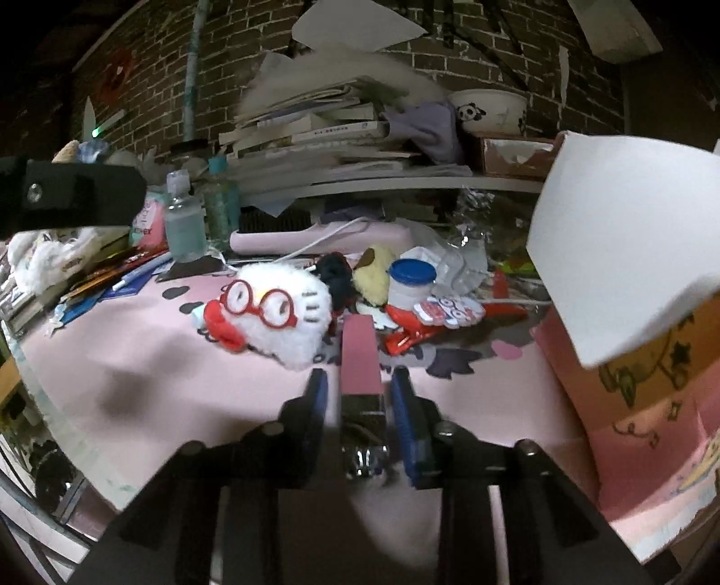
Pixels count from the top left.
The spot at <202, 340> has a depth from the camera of 16.1 cm.
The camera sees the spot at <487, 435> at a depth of 10.7 cm.
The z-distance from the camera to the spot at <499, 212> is 26.6 cm.
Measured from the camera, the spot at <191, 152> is 45.3 cm away.
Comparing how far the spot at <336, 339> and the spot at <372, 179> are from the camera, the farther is the spot at <372, 179>.
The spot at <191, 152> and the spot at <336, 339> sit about 57.8 cm from each other.
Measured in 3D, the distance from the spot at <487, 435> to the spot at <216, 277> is 25.3 cm.
